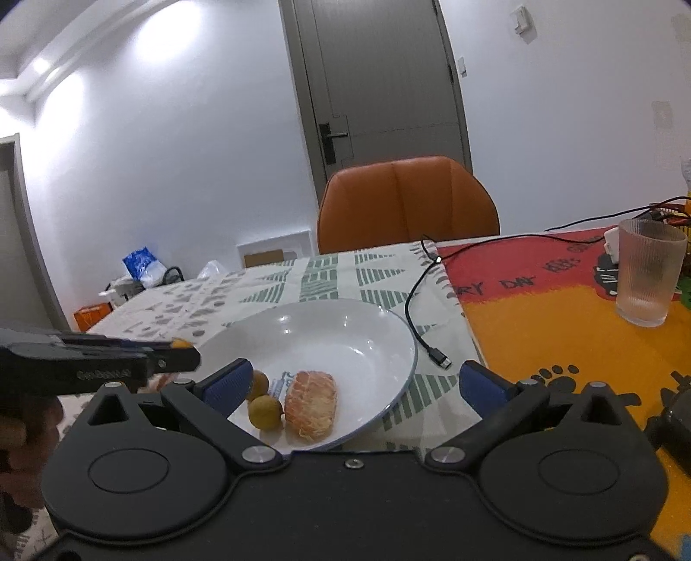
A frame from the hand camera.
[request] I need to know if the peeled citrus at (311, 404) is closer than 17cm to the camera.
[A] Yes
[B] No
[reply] B
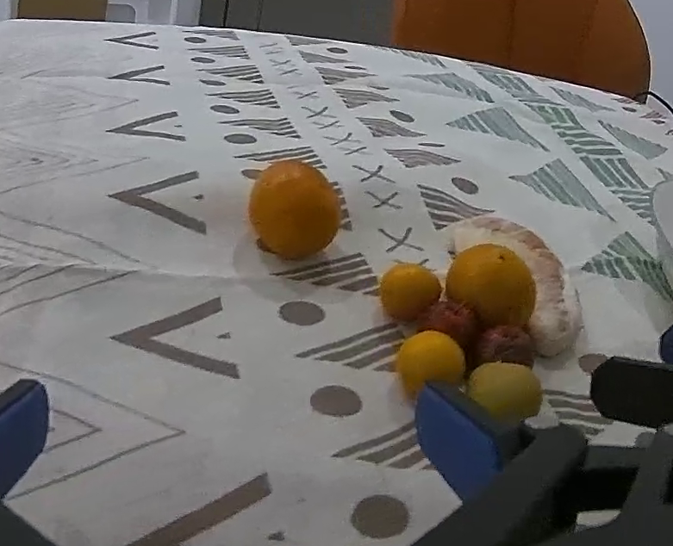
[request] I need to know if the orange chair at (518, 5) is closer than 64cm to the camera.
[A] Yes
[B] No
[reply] B
